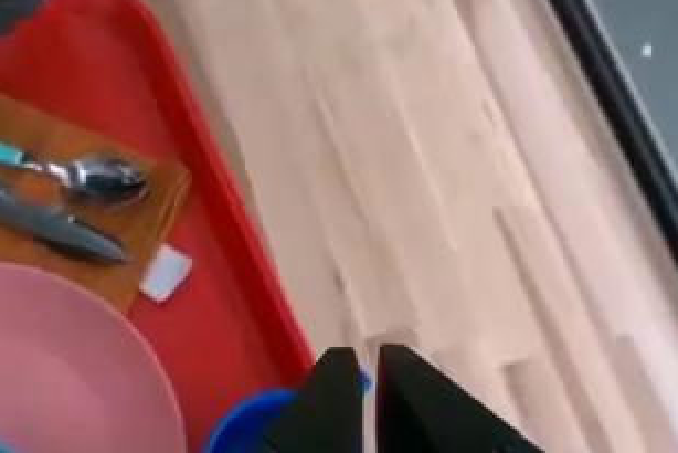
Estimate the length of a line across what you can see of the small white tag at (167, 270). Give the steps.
Real size: about 3.6 cm
Edge pixels: (150, 298), (179, 252)
Size in the image = sqrt((179 - 150)^2 + (298 - 252)^2) = 54 px
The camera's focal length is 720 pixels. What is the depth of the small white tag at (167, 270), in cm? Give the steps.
Distance from the camera = focal length * real size / size in the image = 720 * 3.6 / 54 = 48.0 cm
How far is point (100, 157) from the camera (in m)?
0.486
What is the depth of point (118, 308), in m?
0.453
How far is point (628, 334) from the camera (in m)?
0.541
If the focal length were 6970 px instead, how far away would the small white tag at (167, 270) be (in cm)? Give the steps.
Distance from the camera = focal length * real size / size in the image = 6970 * 3.6 / 54 = 464.7 cm
